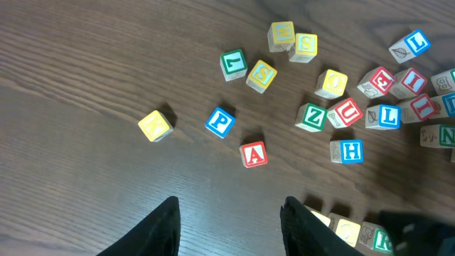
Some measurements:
Measuring distance in pixels from the image's bottom edge, which of the yellow-topped cube seen at [280, 35] or the yellow cube seen at [155, 126] is closer? the yellow cube
If I slice the image with a vertical cut through the gripper, which piece, left or right, would contain the yellow cube seen at [155, 126]? left
If the gripper swept sideways toward the yellow cube seen at [155, 126], which of its sides, left or right, would the gripper reach first, as seen from the camera? right
